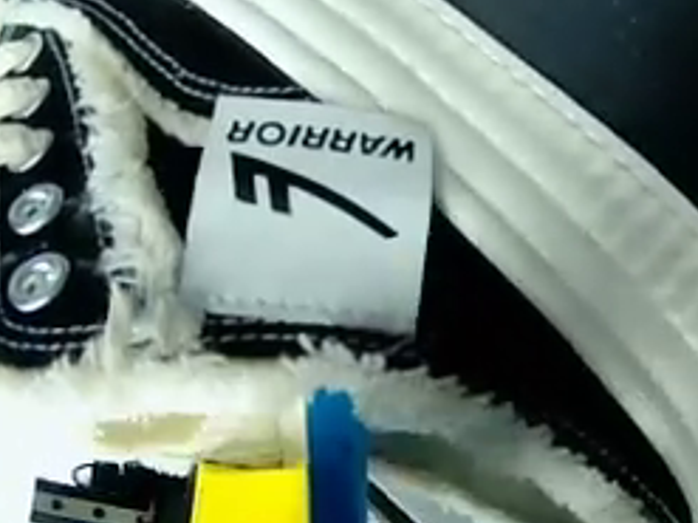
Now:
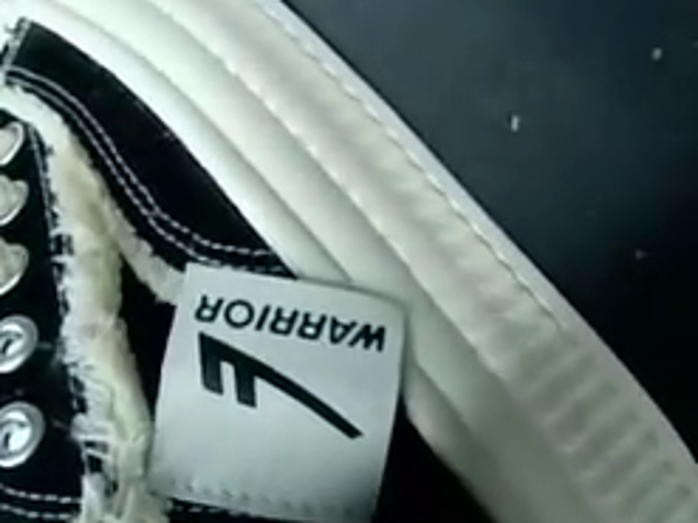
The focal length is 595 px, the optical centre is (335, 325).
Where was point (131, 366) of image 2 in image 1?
[159, 199]
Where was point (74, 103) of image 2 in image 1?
[93, 0]
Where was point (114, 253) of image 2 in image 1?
[139, 113]
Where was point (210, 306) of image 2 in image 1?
[242, 129]
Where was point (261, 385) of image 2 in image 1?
[295, 193]
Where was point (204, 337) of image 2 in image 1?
[237, 155]
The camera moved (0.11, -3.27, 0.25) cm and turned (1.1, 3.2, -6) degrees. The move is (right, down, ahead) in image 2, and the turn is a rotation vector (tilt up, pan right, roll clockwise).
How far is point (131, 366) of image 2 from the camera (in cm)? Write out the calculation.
Match in image 1: (159, 199)
Lens distortion: too large to triangulate
Estimated depth ~ 10.6 cm
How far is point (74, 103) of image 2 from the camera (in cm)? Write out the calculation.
Match in image 1: (93, 0)
Lens distortion: too large to triangulate
Estimated depth ~ 11.6 cm
